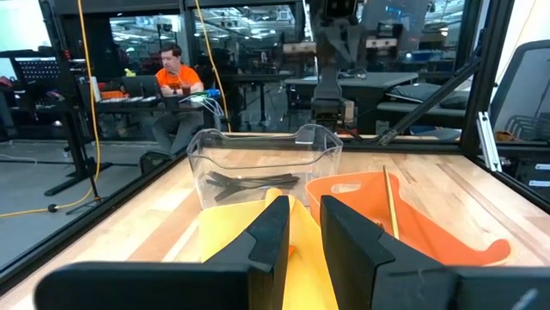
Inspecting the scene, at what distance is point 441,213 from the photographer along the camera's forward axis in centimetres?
44.5

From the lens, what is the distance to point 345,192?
411 millimetres

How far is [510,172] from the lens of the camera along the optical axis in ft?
2.299

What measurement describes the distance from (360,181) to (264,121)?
10.625ft

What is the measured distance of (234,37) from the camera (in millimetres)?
3318

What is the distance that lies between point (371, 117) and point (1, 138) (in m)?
5.055

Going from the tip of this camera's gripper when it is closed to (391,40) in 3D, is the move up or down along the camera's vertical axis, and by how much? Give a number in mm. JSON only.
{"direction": "up", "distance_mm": 197}

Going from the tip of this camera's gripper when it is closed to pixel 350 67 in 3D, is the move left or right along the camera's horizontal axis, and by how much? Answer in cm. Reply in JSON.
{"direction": "right", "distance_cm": 8.6}

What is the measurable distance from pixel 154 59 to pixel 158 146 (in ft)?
3.461

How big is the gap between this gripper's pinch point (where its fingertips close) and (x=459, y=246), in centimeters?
28.9

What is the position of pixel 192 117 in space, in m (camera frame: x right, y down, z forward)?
(-0.730, -0.347, 2.403)

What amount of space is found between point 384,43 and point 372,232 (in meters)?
0.421

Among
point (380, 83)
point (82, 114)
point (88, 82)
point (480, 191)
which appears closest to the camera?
point (480, 191)

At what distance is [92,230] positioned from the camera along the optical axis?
1.375 ft

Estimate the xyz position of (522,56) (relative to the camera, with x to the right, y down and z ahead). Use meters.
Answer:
(1.016, -0.419, 1.141)

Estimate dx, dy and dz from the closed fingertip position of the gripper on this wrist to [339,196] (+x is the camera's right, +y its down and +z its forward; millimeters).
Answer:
(82, 38, 300)

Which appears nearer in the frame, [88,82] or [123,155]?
[88,82]

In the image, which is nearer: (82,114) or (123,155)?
(82,114)

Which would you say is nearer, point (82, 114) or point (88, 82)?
point (88, 82)

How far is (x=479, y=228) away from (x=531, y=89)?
1.080 metres

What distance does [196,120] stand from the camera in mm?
2413

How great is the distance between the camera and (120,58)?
3340 millimetres

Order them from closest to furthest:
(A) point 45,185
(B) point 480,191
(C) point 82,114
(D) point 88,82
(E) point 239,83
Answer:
(B) point 480,191
(D) point 88,82
(C) point 82,114
(A) point 45,185
(E) point 239,83

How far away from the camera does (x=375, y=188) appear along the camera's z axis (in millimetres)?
419

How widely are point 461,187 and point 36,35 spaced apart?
3.818 m

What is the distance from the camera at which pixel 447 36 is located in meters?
2.744

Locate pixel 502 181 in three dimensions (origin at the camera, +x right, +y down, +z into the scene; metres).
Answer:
(0.464, 0.048, 0.568)
